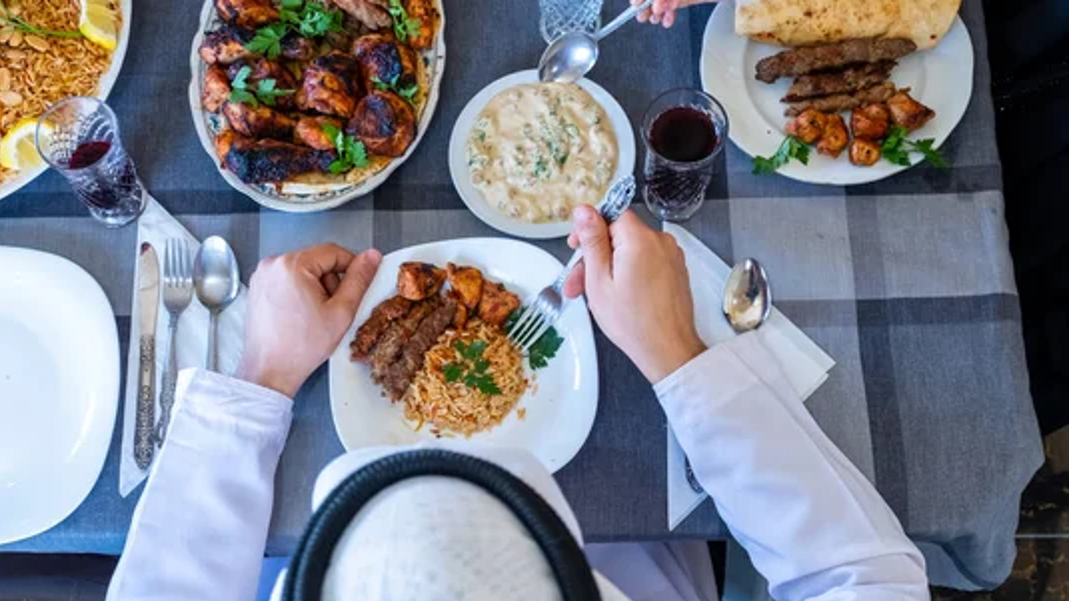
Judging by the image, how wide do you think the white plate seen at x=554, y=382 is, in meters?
My estimate is 0.250 m.
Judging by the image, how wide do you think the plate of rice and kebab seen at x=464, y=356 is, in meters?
My estimate is 0.239 m.
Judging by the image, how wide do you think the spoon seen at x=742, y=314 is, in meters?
My estimate is 0.042 m.
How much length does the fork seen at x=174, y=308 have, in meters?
It's about 0.193 m long.
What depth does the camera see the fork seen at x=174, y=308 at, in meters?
Its depth is about 1.307 m.
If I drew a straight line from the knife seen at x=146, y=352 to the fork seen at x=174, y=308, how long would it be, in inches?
Approximately 1.9 in.
